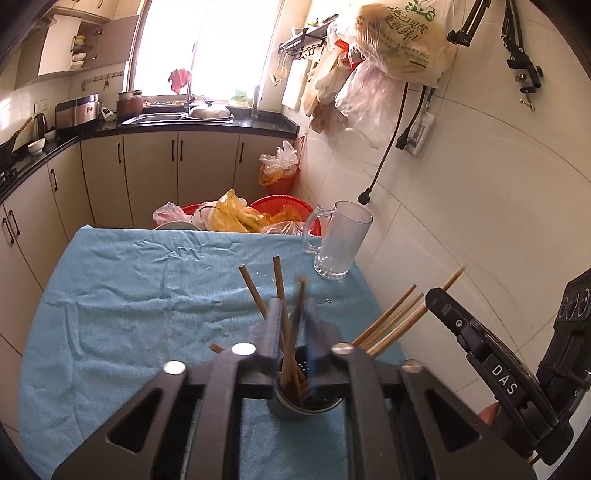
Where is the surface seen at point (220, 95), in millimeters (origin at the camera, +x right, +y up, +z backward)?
(-572, 1180, -1423)

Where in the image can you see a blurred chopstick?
(295,325)

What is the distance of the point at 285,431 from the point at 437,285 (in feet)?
1.343

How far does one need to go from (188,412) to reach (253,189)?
1443mm

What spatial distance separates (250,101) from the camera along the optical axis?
1.504 metres

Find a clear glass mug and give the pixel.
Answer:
(342, 240)

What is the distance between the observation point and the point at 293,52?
116.4 cm

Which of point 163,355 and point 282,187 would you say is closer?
point 163,355

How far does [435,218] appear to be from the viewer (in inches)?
16.83

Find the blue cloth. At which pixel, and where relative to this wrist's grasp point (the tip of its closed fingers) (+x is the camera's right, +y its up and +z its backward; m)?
(129, 314), offset (-0.267, -0.077, -0.157)

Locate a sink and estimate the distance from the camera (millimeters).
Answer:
(177,118), 1121 millimeters

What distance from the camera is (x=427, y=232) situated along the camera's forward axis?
45.0 centimetres

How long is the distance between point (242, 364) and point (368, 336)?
0.596 ft

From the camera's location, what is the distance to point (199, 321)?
325 millimetres

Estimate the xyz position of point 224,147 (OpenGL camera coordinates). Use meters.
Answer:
(-0.407, 0.574, -1.193)

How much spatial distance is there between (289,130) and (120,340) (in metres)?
1.354

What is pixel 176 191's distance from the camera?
1.277 metres

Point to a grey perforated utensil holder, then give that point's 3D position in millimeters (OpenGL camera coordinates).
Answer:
[300, 404], at (6, -158, -186)

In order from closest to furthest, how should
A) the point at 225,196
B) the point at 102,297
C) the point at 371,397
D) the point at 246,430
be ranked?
the point at 371,397
the point at 246,430
the point at 102,297
the point at 225,196

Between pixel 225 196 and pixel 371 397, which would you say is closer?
pixel 371 397

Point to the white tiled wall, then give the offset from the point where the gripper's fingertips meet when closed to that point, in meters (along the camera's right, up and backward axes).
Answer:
[480, 222], offset (0.352, 0.080, -0.188)

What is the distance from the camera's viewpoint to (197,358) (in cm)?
27.6

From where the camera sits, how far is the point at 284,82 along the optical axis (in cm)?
136.4
